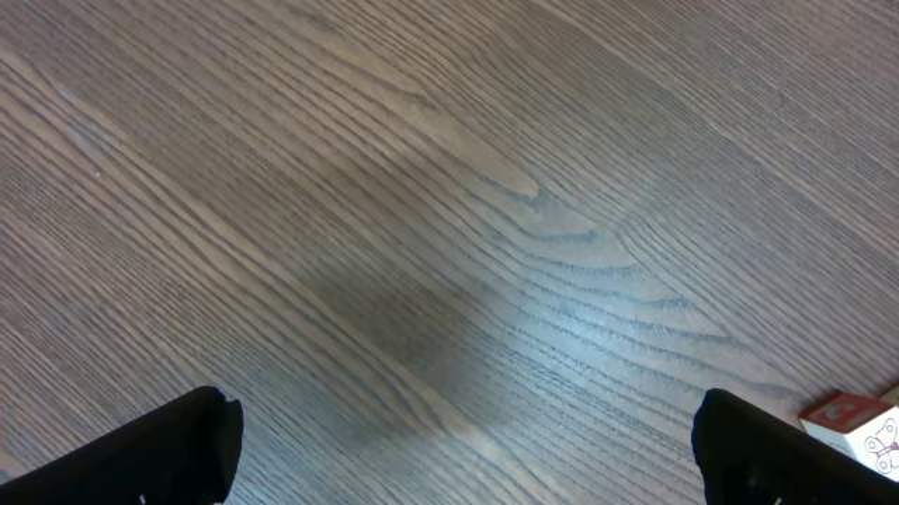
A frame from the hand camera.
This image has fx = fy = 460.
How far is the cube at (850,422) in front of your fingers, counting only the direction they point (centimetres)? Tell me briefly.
Approximately 9.4 centimeters.
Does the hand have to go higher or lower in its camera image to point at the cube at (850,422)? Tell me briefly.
Down, as the camera sees it.
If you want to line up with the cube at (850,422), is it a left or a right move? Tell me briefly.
Going by the photo, right.
